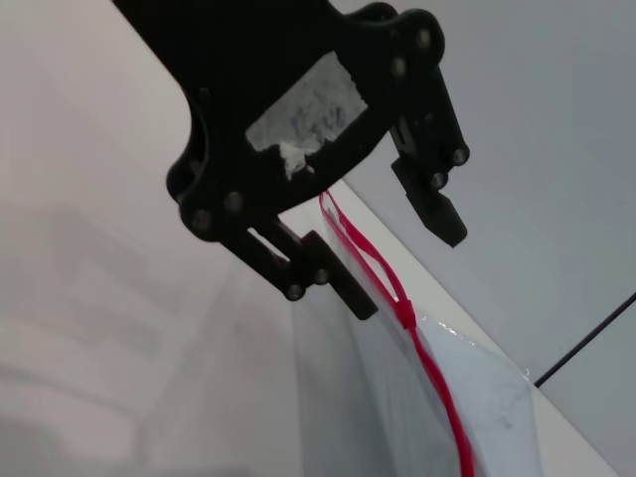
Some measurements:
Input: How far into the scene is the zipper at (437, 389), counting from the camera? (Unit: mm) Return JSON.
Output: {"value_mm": 411}
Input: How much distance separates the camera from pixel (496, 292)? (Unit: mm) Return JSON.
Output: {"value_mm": 474}
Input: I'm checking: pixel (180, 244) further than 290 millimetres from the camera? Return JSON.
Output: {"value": true}
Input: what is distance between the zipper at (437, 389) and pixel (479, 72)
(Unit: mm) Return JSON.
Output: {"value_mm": 232}
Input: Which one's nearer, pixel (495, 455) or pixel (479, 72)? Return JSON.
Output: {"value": "pixel (495, 455)"}
